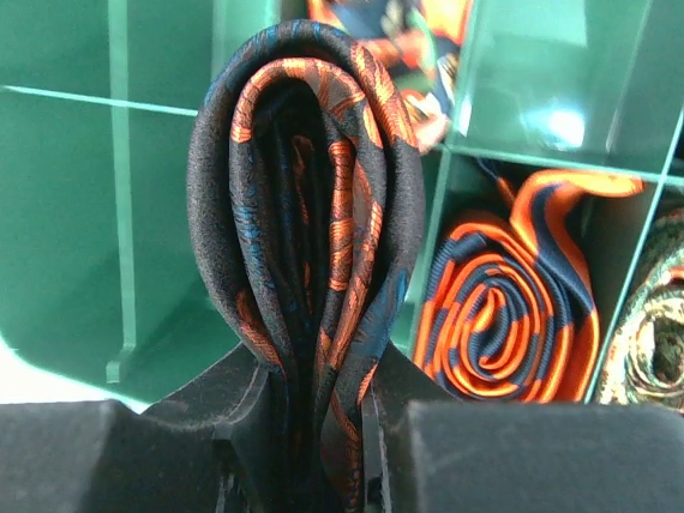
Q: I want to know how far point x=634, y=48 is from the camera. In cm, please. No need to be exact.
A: 17 centimeters
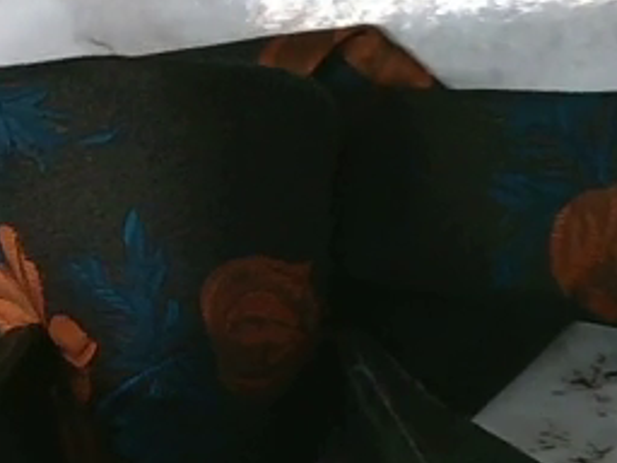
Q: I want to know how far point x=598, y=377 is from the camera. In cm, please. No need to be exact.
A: 15 centimeters
